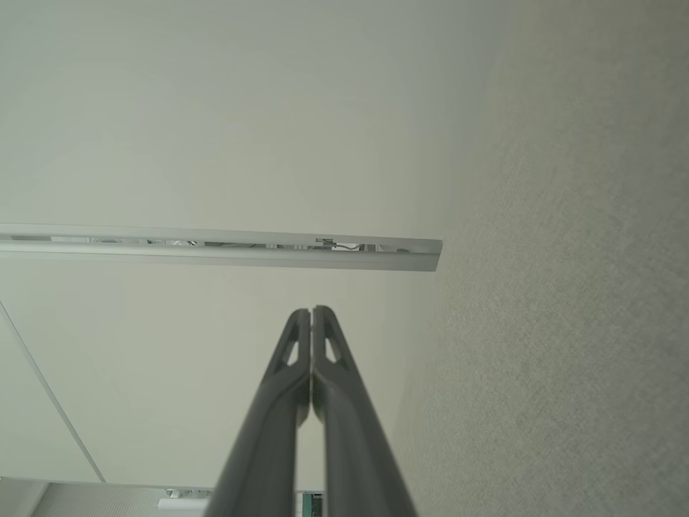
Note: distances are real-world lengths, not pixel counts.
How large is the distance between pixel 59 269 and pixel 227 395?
19.37 inches

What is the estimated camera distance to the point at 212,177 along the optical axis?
62.1cm

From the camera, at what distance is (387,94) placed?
573mm

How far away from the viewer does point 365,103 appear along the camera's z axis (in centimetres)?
57.8

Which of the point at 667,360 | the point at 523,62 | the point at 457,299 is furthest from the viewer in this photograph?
the point at 457,299

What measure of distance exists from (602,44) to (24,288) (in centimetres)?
95.0

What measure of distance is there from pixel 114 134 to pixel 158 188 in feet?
0.372

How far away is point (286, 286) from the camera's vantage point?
2.431 feet

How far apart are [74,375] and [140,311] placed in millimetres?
308

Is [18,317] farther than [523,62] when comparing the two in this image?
Yes

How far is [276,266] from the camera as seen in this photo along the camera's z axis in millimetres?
698

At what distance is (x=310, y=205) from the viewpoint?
0.667 m

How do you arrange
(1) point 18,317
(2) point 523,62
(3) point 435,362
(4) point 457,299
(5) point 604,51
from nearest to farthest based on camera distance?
(5) point 604,51 < (2) point 523,62 < (4) point 457,299 < (3) point 435,362 < (1) point 18,317

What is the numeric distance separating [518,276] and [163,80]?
57.3 cm

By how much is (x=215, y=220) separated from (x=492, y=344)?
1.797ft

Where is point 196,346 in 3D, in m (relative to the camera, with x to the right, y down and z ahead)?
(-0.348, 0.208, 0.801)

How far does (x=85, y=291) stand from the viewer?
0.696m

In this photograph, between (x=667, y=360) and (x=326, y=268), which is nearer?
(x=667, y=360)

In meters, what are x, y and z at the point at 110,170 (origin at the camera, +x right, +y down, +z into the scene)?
(-0.421, -0.159, 0.595)

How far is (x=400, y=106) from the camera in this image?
584 millimetres

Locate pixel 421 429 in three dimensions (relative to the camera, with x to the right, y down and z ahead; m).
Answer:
(0.090, 0.203, 0.432)

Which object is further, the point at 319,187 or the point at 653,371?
the point at 319,187

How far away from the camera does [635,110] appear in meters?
0.163
